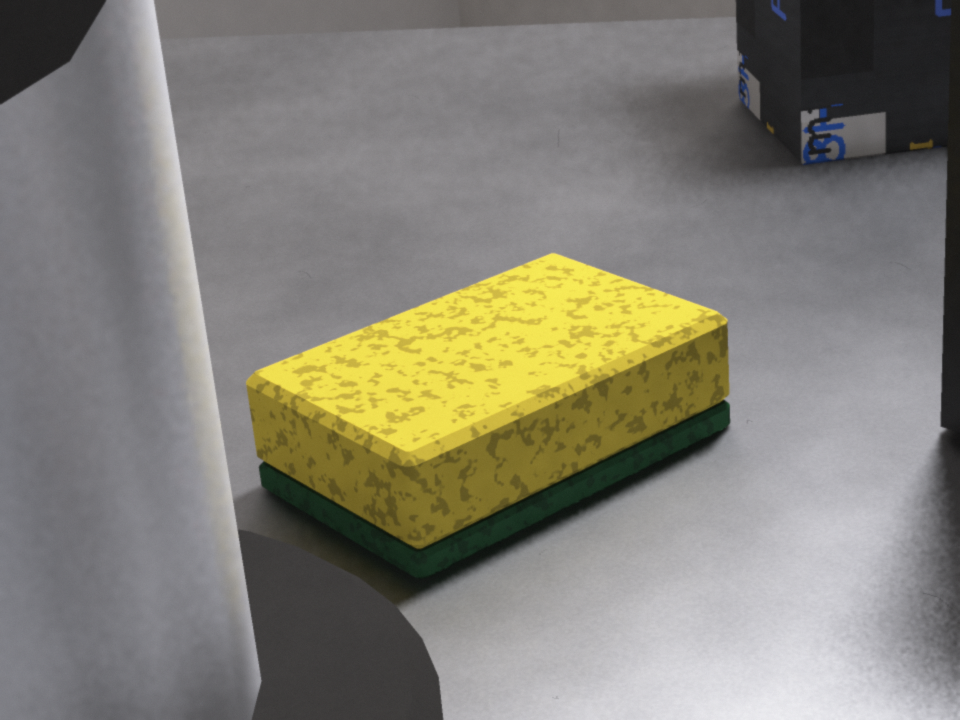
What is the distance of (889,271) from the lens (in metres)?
0.47

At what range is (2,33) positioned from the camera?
0.17 m

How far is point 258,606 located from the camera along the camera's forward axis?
0.28m

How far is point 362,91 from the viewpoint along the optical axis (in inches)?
25.57

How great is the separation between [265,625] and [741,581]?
4.08 inches

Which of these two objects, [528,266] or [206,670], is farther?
[528,266]

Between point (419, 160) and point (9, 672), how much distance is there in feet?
1.23

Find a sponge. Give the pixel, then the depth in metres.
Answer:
(488, 409), 0.357 metres

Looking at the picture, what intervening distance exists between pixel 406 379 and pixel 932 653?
0.12 meters

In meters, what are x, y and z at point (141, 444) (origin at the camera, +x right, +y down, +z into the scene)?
(-0.041, 0.010, 0.223)

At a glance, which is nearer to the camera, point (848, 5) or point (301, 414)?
point (301, 414)

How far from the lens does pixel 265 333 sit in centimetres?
46.6

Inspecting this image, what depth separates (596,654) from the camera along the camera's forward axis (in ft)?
1.07

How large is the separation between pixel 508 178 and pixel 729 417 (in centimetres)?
17.6

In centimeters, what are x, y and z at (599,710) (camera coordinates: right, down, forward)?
(2.0, 5.9, 31.2)

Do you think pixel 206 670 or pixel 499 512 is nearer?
pixel 206 670

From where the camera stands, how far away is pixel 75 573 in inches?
8.64

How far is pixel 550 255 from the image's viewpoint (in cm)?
42.6
